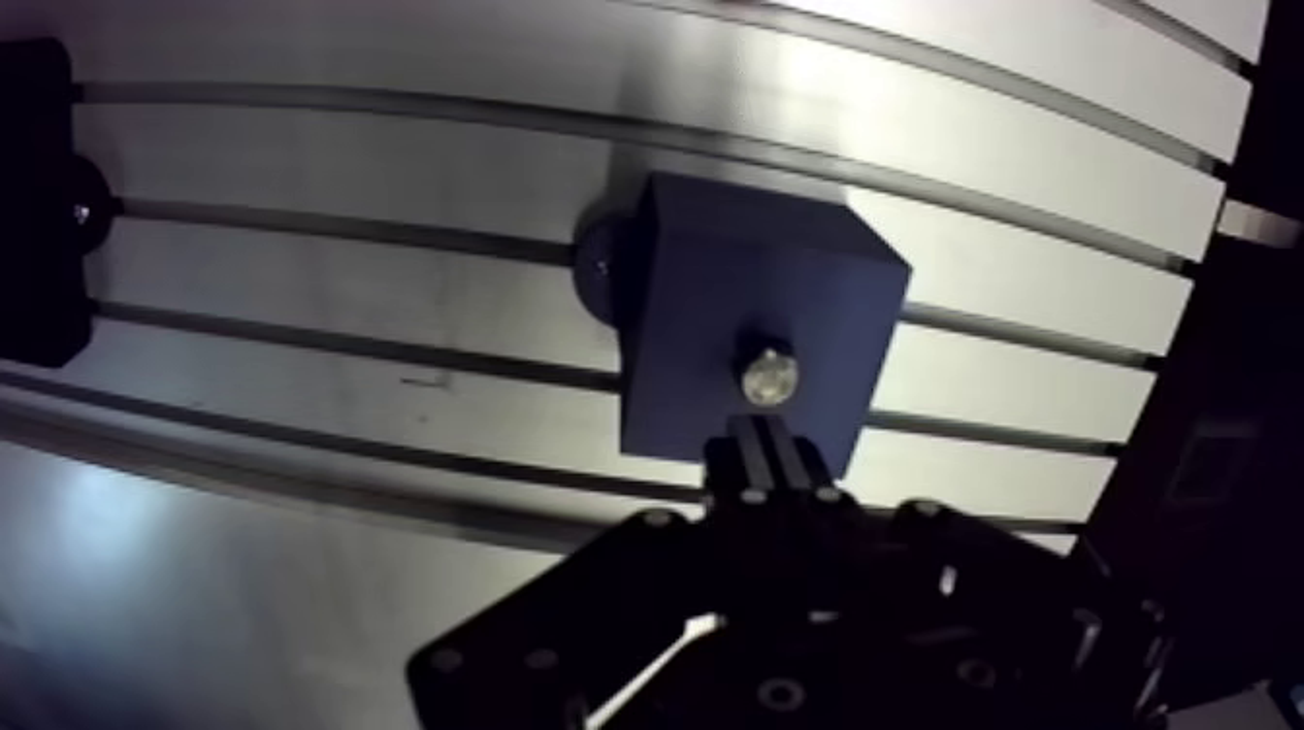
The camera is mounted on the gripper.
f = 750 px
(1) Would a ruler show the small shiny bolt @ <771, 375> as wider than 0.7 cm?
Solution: yep
